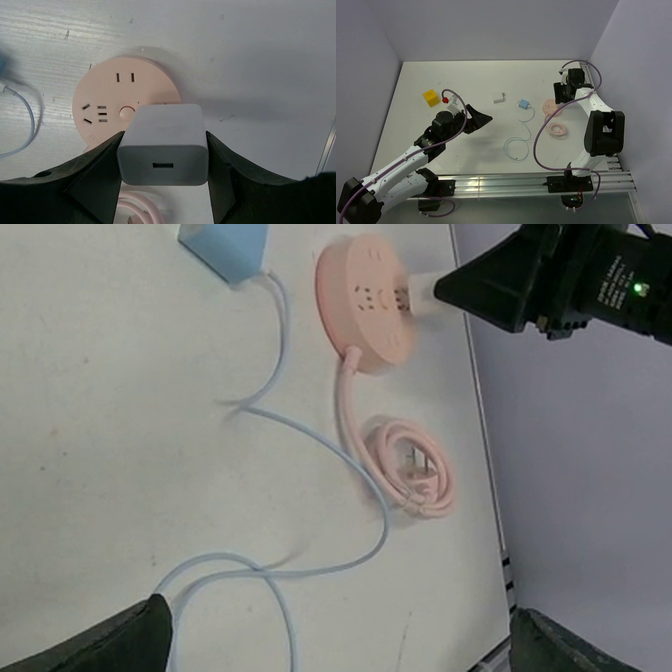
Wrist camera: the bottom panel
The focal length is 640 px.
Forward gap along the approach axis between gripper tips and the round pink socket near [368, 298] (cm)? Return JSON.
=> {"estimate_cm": 36.5}
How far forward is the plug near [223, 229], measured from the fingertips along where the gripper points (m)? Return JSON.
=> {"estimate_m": 0.282}
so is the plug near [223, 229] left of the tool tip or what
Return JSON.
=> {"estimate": true}
